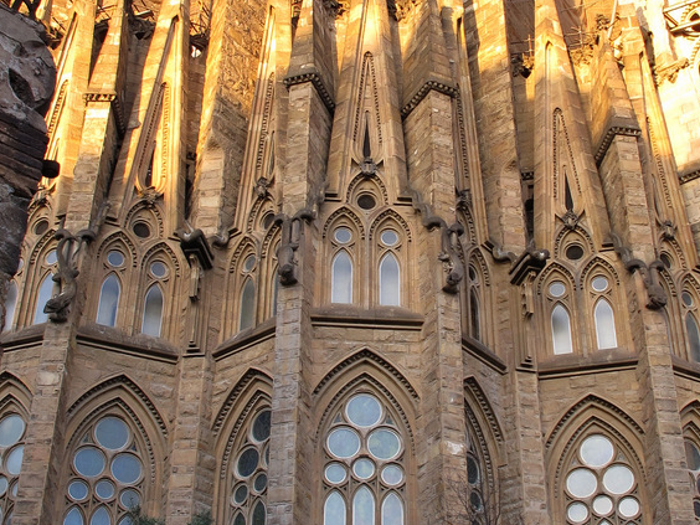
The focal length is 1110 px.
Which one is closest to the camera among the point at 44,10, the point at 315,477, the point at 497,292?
the point at 315,477

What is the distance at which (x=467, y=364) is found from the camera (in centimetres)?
1785

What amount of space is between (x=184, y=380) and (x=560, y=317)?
681 centimetres

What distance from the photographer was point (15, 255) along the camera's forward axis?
6.06 metres

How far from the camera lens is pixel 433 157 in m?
19.2

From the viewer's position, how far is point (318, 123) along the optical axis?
780 inches

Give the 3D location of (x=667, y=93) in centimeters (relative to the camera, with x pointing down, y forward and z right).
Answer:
(-402, 2625, 755)

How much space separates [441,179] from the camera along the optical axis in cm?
1893

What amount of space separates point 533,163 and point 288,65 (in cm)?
545

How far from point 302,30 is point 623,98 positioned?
21.7 ft

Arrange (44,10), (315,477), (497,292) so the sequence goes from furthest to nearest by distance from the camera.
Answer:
1. (44,10)
2. (497,292)
3. (315,477)

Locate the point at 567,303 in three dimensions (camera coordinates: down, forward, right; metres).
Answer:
(0.75, 20.04, 3.97)

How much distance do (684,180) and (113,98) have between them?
473 inches

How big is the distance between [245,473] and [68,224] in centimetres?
558

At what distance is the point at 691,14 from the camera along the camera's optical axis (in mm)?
30571

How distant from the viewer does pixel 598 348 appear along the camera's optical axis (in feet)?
63.4

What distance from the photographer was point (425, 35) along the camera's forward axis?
21.2m

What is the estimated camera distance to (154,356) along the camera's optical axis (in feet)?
61.4

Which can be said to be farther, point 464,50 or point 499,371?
point 464,50

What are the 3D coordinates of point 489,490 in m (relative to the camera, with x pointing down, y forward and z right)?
(3.61, 17.36, 2.21)

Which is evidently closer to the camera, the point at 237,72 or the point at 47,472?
the point at 47,472

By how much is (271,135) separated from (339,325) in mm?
4847
